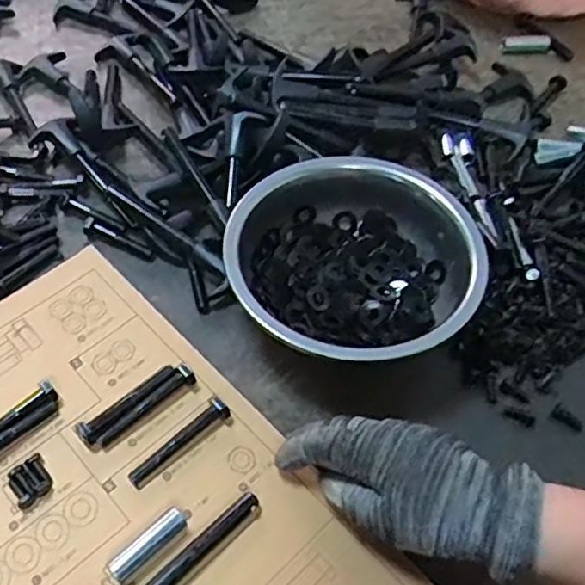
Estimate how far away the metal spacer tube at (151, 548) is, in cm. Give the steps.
Edge pixels: (112, 578), (183, 510)
Real span ≈ 5.7 cm
Apparent span = √((183 − 112)² + (578 − 510)²) = 98 px
Focal length ≈ 640 px
Distance = focal length × real span / apparent span = 640 × 5.7 / 98 = 37.2 cm
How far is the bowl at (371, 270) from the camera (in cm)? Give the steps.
Edge pixels: (222, 258), (488, 258)
Real span ≈ 19.3 cm
Apparent span = 488 − 222 = 266 px
Distance = focal length × real span / apparent span = 640 × 19.3 / 266 = 46.4 cm
